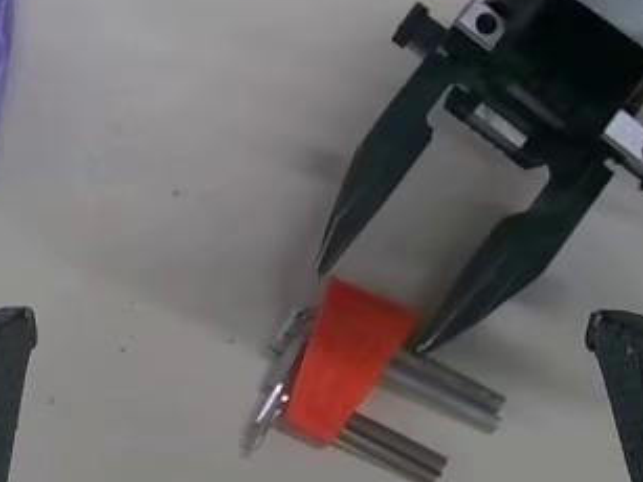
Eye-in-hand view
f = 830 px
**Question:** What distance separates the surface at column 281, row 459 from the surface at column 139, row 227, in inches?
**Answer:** roughly 3.6 in

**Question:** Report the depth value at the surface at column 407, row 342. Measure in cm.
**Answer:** roughly 24.9 cm

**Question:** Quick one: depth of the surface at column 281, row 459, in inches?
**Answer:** roughly 8.7 in

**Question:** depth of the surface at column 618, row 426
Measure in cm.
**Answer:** roughly 10.0 cm

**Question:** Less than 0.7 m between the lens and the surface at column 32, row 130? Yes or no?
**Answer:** yes

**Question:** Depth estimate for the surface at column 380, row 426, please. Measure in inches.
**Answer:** roughly 9.1 in

